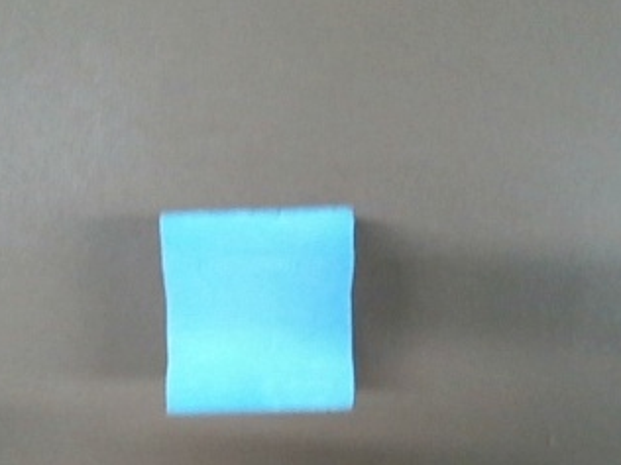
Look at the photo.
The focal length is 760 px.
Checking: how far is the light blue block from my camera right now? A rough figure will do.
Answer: approx. 23 cm
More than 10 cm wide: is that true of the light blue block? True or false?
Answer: false
